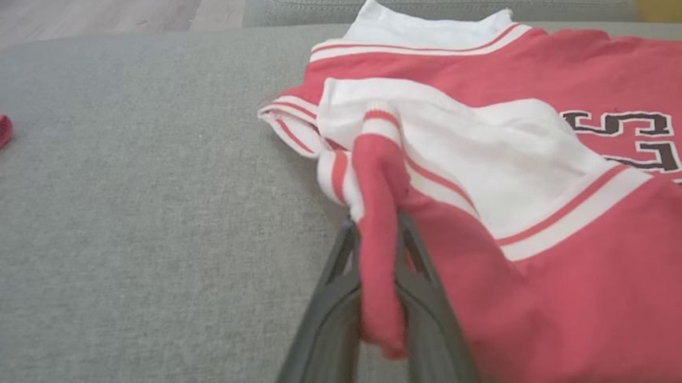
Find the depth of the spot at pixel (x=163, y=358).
13.4 centimetres from the camera.
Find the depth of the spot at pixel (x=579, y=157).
16.2 centimetres from the camera.
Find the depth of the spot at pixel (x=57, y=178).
19.7 centimetres from the camera.
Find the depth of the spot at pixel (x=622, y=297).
12.5 centimetres from the camera.
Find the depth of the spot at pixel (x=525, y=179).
16.4 centimetres from the camera.
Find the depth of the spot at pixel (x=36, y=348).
13.9 centimetres from the camera.
